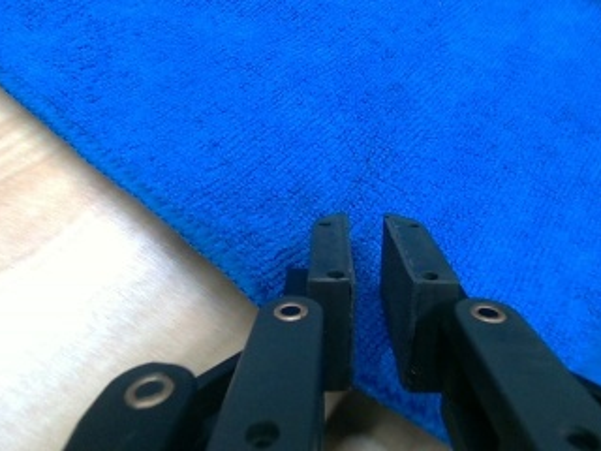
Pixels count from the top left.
<question>Distance of the cloth at column 397, row 113 from the lens?</question>
<answer>The range from the camera to the cloth at column 397, row 113 is 0.185 metres.</answer>
<question>Depth-wise, the point at column 277, row 25 or the point at column 17, row 61: which comes first?</question>
<answer>Out of the point at column 277, row 25 and the point at column 17, row 61, closest to the camera is the point at column 17, row 61.</answer>
<question>What's the distance from my viewpoint to the point at column 596, row 260?</question>
<answer>The camera is separated from the point at column 596, row 260 by 0.172 metres.</answer>
<question>Guess how far the point at column 560, row 179 is from the lens.</question>
<answer>In camera coordinates, the point at column 560, row 179 has a depth of 0.188 metres.</answer>
<question>What depth would a depth sensor at the camera report for the point at column 355, row 177?</question>
<answer>From the lens, the point at column 355, row 177 is about 0.165 metres away.</answer>
